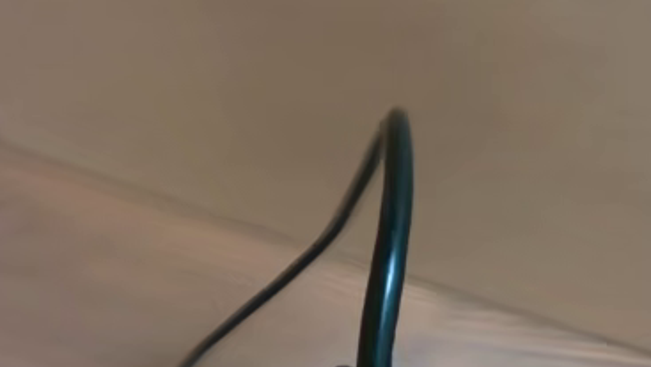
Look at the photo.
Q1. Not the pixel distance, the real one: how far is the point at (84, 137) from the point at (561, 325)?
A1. About 0.461 metres.

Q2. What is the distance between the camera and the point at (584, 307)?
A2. About 0.478 metres.

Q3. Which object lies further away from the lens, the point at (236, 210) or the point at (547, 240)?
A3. The point at (236, 210).

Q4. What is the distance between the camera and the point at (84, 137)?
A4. About 0.523 metres.

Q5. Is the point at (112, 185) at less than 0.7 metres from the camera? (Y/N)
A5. Y.

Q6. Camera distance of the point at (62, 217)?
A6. About 0.545 metres.

